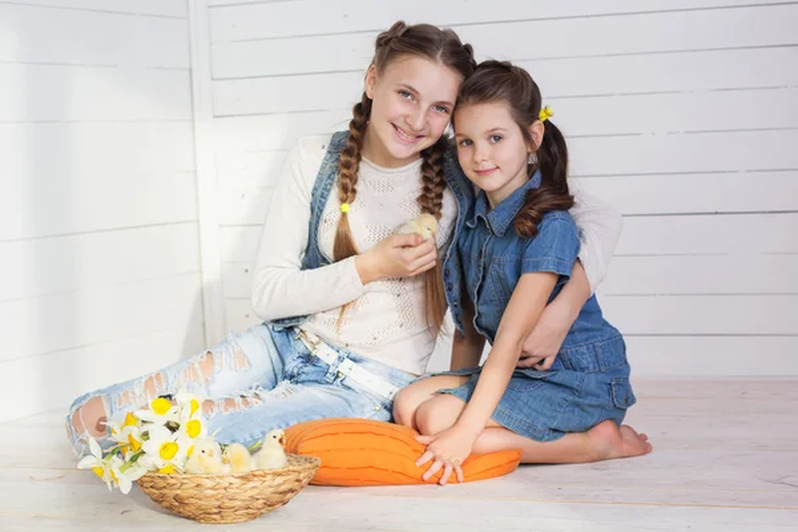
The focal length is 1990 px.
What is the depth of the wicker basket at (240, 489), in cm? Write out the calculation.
Opposite edges: (139, 488), (320, 464)
Physical span ≈ 26.0 cm
Apparent span = sqrt((320 - 139)^2 + (488 - 464)^2) = 183 px
Distance from the camera = focal length * physical span / apparent span = 1990 * 26.0 / 183 = 282.7 cm
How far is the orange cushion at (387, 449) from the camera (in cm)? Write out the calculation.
Opposite edges: (287, 451), (521, 453)
Physical span ≈ 35.6 cm
Apparent span = sqrt((521 - 287)^2 + (453 - 451)^2) = 234 px
Distance from the camera = focal length * physical span / apparent span = 1990 * 35.6 / 234 = 302.8 cm
